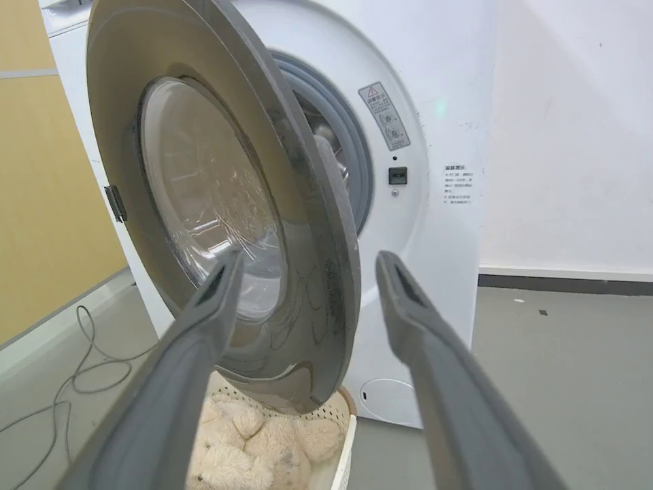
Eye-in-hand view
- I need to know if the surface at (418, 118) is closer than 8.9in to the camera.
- No.
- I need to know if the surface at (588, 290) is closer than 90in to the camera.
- Yes.
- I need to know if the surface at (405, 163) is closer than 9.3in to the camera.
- No.
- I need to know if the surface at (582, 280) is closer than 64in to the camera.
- Yes.
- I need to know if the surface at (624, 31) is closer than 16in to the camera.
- No.
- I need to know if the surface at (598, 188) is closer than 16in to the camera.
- No.
